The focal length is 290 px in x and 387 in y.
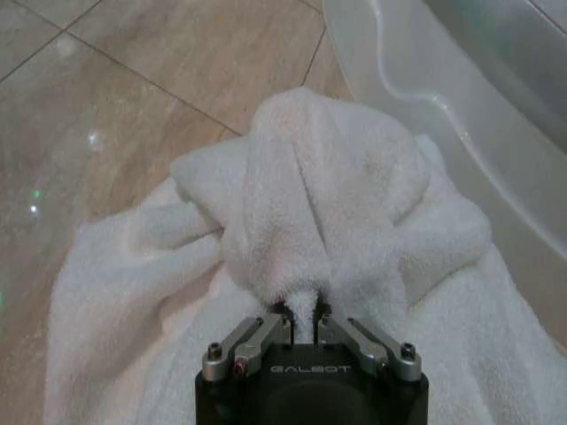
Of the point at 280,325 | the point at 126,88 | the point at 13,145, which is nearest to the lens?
the point at 280,325

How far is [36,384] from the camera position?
244 millimetres

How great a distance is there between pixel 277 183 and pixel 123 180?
0.839ft

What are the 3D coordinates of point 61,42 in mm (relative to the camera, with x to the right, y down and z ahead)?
(-326, -188, 416)

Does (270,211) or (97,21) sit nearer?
(270,211)

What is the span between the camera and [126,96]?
40.4cm

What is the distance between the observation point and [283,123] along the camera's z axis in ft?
0.62

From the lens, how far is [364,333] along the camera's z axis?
141 millimetres

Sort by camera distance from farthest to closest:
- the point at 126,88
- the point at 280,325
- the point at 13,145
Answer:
the point at 126,88, the point at 13,145, the point at 280,325

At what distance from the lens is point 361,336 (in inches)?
5.34

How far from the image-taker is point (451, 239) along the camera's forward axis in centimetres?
17.7

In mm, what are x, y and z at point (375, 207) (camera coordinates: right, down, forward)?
(55, -4, 180)

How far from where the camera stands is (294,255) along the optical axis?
0.18m

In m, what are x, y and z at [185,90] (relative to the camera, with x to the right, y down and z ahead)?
(-0.152, -0.141, 0.433)

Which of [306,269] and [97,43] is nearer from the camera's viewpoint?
[306,269]

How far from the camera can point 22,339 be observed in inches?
10.13

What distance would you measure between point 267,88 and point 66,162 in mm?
288

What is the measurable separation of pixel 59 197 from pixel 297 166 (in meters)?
0.29

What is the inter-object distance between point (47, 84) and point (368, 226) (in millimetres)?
443

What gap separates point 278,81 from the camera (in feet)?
1.58

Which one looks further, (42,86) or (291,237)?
(42,86)

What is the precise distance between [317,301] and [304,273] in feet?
0.06

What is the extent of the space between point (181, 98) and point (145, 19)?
0.15 metres
